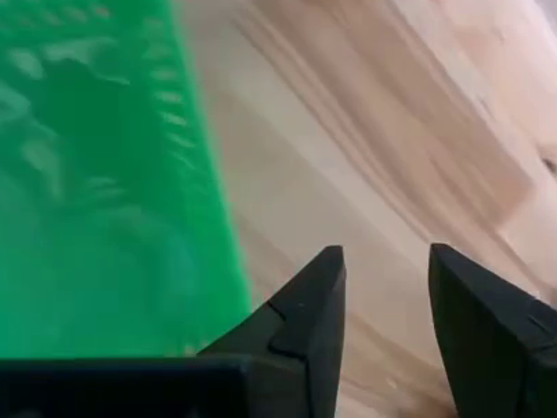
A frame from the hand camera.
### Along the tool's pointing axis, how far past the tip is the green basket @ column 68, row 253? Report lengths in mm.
about 56 mm

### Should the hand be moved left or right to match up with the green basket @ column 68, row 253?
left

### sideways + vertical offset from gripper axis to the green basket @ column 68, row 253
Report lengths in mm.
119 mm left / 29 mm down

